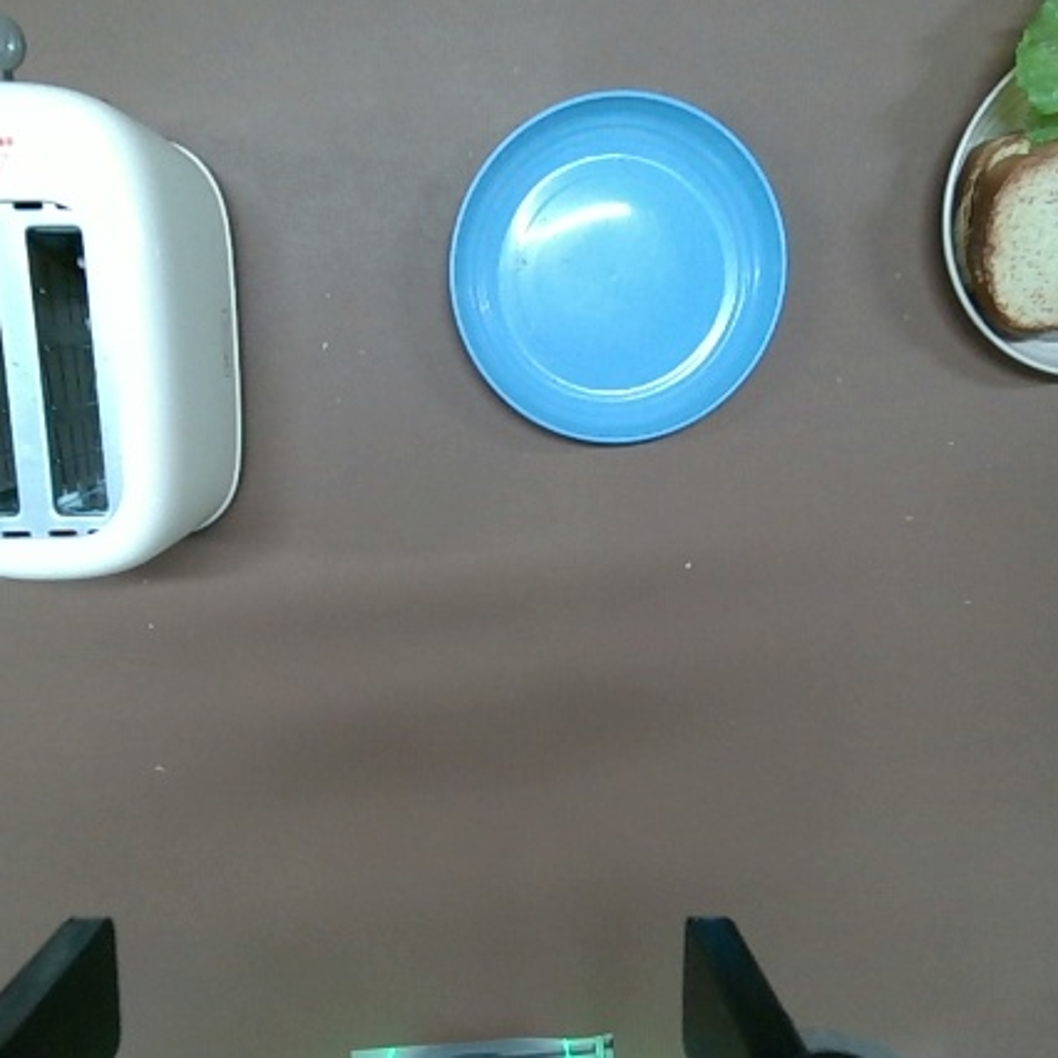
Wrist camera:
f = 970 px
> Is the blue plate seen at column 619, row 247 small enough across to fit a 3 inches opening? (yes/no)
no
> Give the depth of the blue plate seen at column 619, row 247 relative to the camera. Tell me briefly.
Its depth is about 22.7 inches.
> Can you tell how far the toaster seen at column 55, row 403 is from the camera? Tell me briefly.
That's 18.2 inches.
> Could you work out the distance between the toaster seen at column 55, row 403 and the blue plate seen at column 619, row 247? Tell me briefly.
About 13.1 inches.
